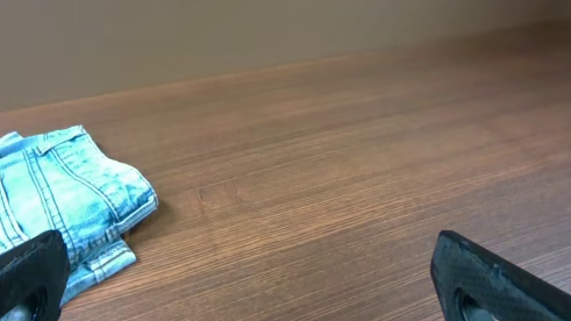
Forward gap along the gripper's pointing direction between gripper tips and the light blue denim shorts seen at (41, 184), in centimetres? Digits only.
Answer:
20.8
What left-right shift would put the TCP in line with the light blue denim shorts seen at (41, 184), in centimetres? Digits only. Positive means right.
Answer:
-19.3
